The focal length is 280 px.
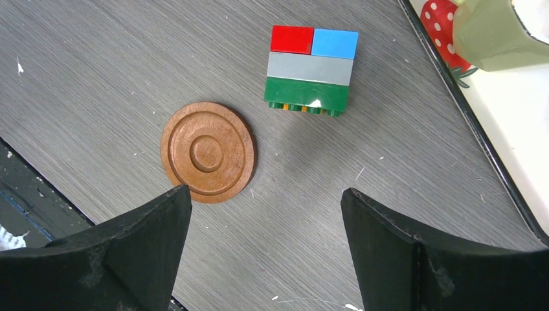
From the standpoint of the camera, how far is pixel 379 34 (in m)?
0.253

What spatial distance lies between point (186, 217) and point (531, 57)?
0.687ft

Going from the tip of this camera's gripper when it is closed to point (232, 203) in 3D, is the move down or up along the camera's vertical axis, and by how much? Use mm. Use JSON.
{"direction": "down", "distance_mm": 31}

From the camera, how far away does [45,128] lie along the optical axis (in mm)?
357

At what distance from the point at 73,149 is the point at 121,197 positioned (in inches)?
3.47

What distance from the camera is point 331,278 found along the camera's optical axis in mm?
299

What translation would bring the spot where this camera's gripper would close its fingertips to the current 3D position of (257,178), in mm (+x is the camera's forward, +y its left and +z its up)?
(152, 12, -3)

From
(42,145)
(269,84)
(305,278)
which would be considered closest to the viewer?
(269,84)

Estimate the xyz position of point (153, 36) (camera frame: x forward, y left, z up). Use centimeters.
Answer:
(30.4, 12.8, 13.4)

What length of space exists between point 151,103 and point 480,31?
0.303 meters

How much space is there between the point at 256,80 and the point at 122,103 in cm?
16.5

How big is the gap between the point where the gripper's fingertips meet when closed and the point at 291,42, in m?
0.124

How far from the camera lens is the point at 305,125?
28.1 cm

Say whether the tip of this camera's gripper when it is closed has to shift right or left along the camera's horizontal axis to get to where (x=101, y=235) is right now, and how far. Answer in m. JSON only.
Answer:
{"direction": "left", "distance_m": 0.047}

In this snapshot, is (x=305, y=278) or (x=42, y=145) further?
(x=42, y=145)

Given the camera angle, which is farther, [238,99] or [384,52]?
[238,99]

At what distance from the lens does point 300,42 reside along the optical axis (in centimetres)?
20.9

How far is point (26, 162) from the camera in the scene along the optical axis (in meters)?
0.372

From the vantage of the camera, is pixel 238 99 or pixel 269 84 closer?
pixel 269 84

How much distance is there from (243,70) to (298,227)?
17.4 centimetres

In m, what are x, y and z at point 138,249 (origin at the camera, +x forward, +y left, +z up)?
(0.090, 0.043, -0.029)

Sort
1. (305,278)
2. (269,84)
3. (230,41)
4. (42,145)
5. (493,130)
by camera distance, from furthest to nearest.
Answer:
1. (42,145)
2. (305,278)
3. (230,41)
4. (493,130)
5. (269,84)

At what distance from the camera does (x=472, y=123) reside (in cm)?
23.5

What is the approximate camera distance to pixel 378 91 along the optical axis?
0.261 metres

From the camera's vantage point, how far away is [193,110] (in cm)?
29.3

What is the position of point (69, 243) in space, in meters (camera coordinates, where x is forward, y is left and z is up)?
(0.074, 0.054, -0.023)

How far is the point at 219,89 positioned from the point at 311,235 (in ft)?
0.599
